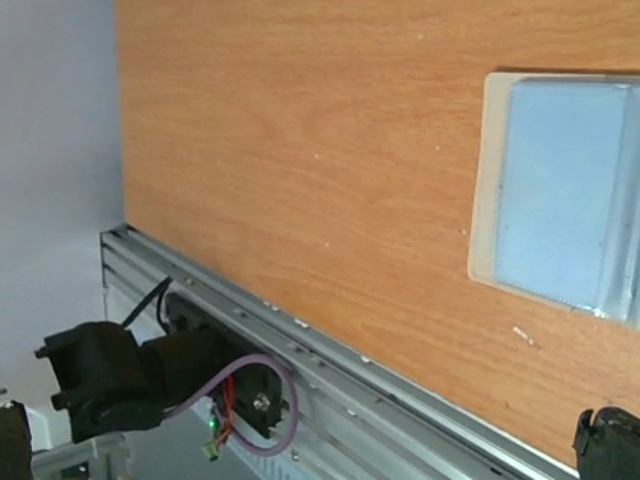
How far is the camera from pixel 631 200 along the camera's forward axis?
241mm

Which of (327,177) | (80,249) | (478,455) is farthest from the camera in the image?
(80,249)

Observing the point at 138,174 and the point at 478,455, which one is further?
the point at 138,174

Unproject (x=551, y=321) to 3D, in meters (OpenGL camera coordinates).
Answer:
(0.109, -0.039, -0.285)

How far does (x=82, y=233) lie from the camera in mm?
763

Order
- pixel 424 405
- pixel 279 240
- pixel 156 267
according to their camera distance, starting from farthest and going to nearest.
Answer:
pixel 156 267 → pixel 279 240 → pixel 424 405

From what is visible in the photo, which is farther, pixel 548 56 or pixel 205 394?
pixel 205 394

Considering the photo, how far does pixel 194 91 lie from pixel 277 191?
0.148m

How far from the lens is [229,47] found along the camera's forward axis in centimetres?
47.1

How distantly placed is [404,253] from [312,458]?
197mm

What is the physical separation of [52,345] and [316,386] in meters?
0.206

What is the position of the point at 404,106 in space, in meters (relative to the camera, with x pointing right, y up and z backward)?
(0.047, 0.075, -0.335)

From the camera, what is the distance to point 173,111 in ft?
1.854

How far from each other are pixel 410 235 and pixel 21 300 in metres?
0.587

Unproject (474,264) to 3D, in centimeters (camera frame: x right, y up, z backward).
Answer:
(7.9, -1.2, -30.9)

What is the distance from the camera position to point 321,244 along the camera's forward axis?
0.415m

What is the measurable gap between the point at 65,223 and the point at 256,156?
0.396m

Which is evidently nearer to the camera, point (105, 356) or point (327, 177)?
point (327, 177)

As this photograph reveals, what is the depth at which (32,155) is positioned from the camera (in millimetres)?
697

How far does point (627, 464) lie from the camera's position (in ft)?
0.268

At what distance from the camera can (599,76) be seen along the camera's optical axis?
0.811 feet

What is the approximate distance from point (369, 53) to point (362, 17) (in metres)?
0.022

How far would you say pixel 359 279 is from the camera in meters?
0.390
